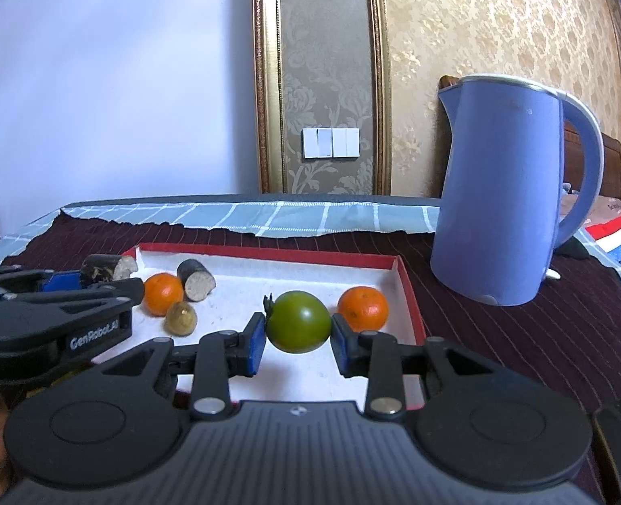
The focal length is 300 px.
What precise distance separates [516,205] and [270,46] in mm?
775

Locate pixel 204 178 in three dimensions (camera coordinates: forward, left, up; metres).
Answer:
(0.934, 0.349, 0.244)

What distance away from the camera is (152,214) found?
576 mm

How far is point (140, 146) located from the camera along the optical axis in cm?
84.9

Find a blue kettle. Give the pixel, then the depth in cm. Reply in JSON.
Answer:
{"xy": [505, 191], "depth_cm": 24.0}

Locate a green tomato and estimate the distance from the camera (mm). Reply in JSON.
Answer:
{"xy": [298, 327], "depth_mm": 130}

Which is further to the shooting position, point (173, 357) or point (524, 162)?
point (524, 162)

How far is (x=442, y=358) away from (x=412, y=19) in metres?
1.143

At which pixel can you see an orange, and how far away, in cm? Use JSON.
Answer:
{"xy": [163, 293], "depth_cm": 25.5}

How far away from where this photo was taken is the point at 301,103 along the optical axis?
0.807 metres

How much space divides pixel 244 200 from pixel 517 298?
0.531m

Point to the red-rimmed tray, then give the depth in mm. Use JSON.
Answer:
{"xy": [408, 288], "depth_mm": 255}

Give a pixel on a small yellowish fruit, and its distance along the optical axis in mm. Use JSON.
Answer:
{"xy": [181, 319], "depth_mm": 232}

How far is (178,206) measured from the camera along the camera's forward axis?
0.605m

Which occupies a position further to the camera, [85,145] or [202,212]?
[85,145]

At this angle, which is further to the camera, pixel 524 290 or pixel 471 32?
pixel 471 32

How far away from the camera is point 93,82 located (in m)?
0.717

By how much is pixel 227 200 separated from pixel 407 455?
641 mm

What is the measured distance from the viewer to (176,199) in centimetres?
67.4

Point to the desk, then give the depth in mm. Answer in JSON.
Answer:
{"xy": [509, 336], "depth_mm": 225}

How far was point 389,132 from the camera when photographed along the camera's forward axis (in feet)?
2.875

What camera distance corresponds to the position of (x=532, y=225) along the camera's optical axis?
239 millimetres

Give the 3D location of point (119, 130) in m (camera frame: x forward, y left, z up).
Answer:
(0.811, 0.645, 0.412)
